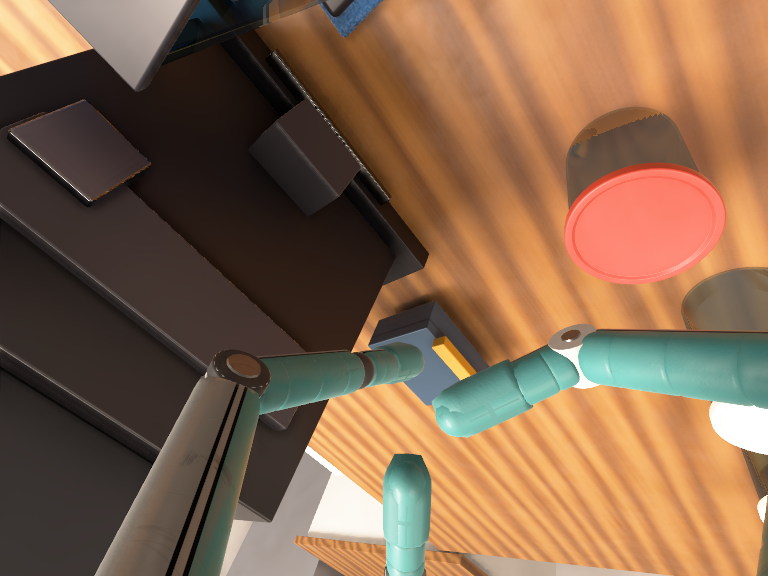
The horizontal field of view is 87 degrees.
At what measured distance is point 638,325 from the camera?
47.4 cm

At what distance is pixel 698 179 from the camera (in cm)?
24.4

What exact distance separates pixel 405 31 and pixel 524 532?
107.6 cm

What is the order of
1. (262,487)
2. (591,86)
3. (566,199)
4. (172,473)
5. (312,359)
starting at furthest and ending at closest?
1. (566,199)
2. (591,86)
3. (262,487)
4. (312,359)
5. (172,473)

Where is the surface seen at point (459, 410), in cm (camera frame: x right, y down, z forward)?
(2.1, 3.4, 11.2)

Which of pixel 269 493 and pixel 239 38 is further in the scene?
pixel 239 38

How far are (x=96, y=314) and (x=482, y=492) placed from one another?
2.913 ft

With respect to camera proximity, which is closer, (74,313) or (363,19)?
(74,313)

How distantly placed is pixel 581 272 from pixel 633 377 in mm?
396

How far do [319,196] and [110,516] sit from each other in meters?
0.273

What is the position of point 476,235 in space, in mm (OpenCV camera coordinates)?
(106, -60, 460)

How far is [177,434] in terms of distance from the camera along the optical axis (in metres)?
0.073

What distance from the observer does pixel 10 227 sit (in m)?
0.215

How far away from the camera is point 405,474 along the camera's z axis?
120 millimetres

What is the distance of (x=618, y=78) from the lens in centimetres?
32.3

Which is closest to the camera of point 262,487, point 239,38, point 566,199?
point 262,487

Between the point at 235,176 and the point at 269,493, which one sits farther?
the point at 235,176

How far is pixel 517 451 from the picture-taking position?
0.740 meters

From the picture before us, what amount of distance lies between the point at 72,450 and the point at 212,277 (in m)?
0.126

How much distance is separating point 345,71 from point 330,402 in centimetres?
63.9

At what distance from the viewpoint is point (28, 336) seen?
0.679 ft

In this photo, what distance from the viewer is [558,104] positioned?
34.8cm

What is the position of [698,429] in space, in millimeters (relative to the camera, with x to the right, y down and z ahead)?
(437, 197, 558)
